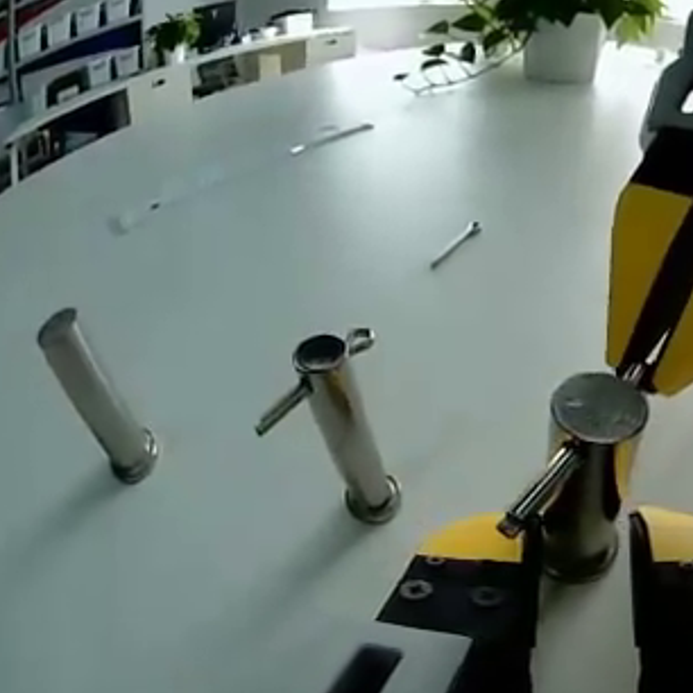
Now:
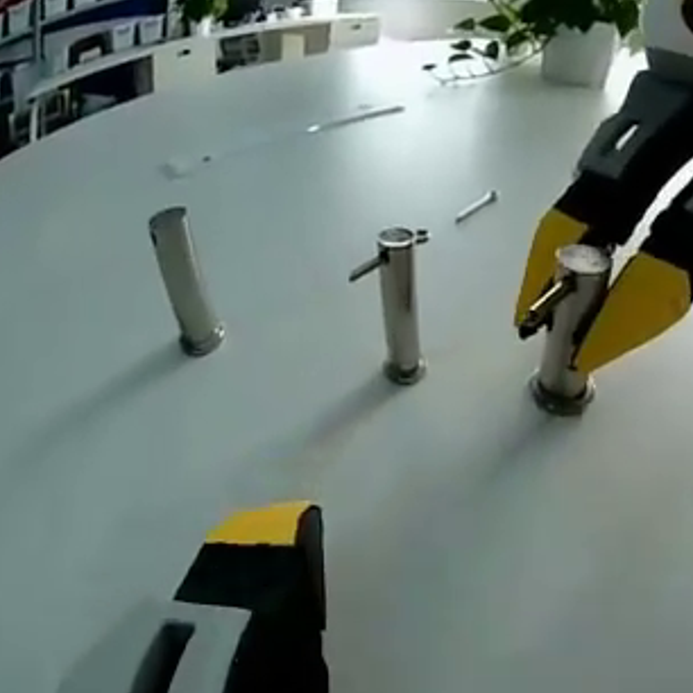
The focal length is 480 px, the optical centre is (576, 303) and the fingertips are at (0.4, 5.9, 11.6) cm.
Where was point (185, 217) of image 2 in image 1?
[76, 321]
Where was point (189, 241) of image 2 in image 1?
[85, 347]
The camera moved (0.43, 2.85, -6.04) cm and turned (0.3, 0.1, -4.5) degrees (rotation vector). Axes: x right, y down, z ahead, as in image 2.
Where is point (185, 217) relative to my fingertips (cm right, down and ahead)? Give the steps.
In image 1: (76, 321)
Lens distortion: too large to triangulate
Depth by eye ~ 14.6 cm
Right of the camera ~ -16.0 cm
Down from the camera ~ -3.5 cm
Offset = (right, down, depth) - fingertips = (-16.0, -3.5, 14.6) - (0.4, 5.9, 11.6) = (-16.4, -9.4, 3.0) cm
If I closed now, would that point be between the fingertips? no
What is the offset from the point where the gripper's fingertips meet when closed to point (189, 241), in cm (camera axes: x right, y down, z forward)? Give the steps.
In image 1: (85, 347)
Lens distortion: too large to triangulate
Depth by eye ~ 15.0 cm
Right of the camera ~ -16.1 cm
Down from the camera ~ -2.6 cm
Offset = (right, down, depth) - fingertips = (-16.1, -2.6, 15.0) - (0.4, 5.9, 11.6) = (-16.5, -8.5, 3.4) cm
If I closed now, would that point be between the fingertips? no
